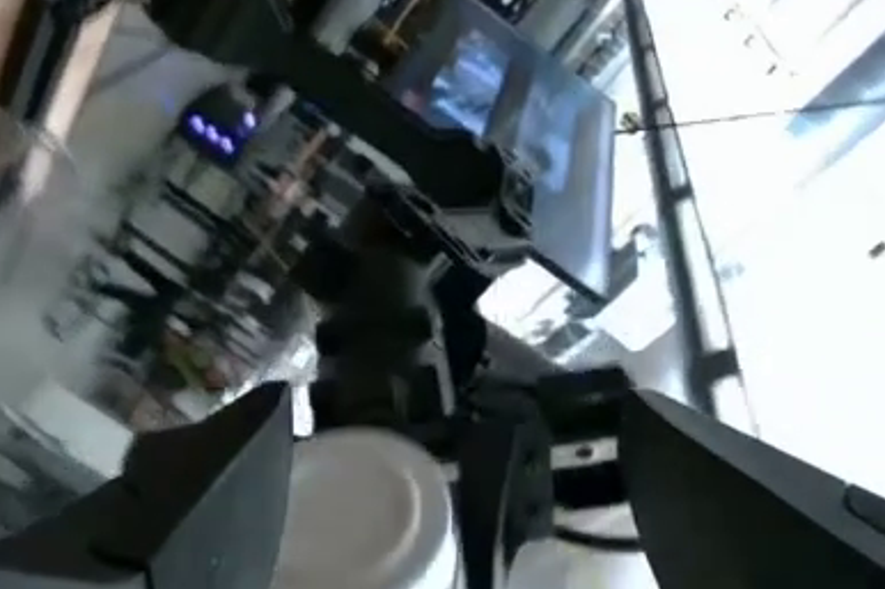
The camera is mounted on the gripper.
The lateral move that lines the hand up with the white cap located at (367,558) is 15 mm left.
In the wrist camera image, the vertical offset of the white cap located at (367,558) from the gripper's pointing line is 39 mm down.
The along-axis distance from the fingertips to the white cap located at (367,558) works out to 16 mm.
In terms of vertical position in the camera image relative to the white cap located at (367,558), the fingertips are further up.
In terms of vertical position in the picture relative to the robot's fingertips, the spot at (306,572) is further down.
